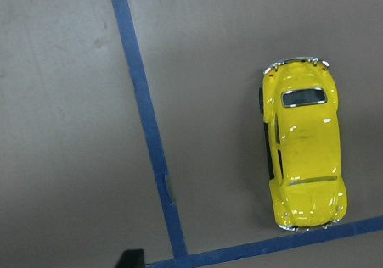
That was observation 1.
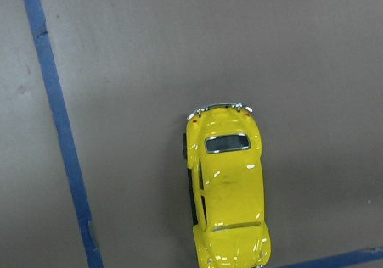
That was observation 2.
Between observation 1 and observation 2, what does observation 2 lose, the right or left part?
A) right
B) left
B)
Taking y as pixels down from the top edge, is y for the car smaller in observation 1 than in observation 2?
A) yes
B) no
A)
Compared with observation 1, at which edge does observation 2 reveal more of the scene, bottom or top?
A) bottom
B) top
B)
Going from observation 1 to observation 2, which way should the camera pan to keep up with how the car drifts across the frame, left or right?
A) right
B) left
B)
